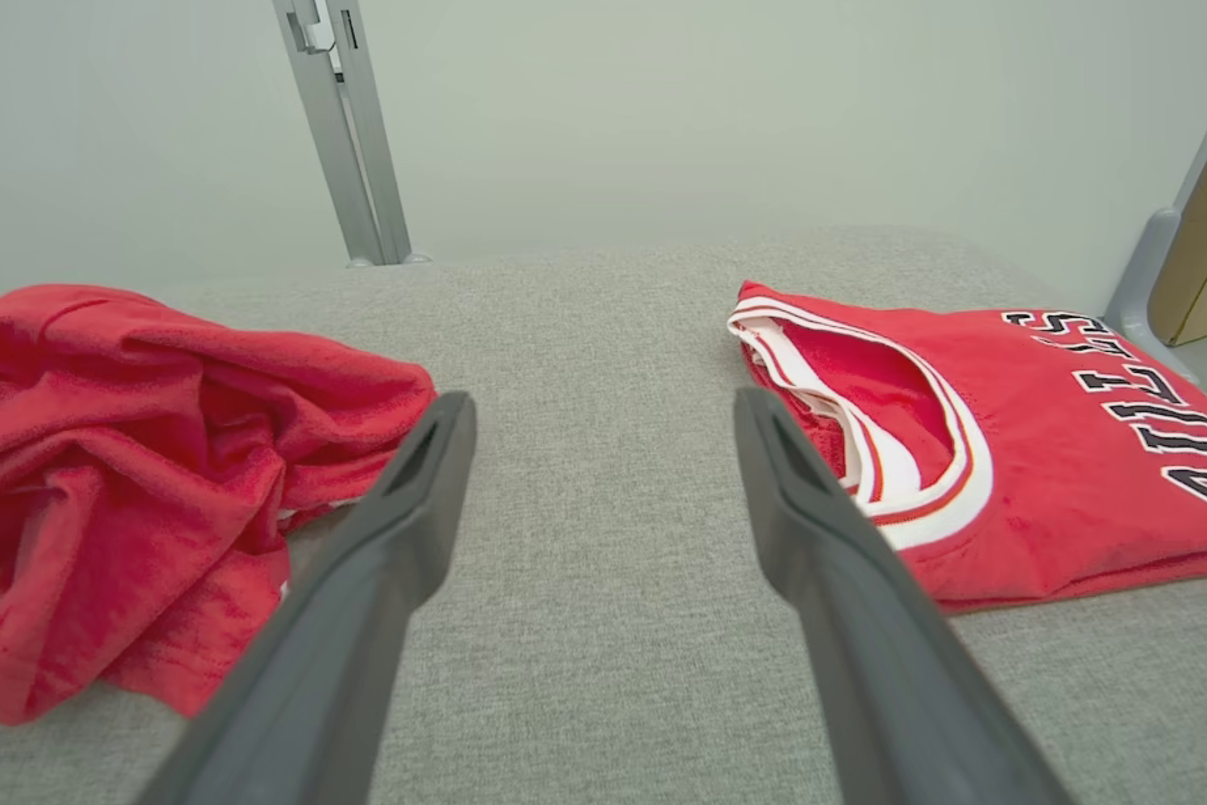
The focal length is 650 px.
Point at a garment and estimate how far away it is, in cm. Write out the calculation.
Location: (169, 433)
Edges: (101, 677), (186, 315)
Size in pixels = √((186 - 101)² + (677 - 315)²) = 372 px
True size ≈ 11.4 cm
Depth = focal length × true size / size in pixels = 650 × 11.4 / 372 = 19.9 cm
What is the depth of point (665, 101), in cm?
68.7
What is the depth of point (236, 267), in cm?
76.5
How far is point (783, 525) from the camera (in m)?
0.083
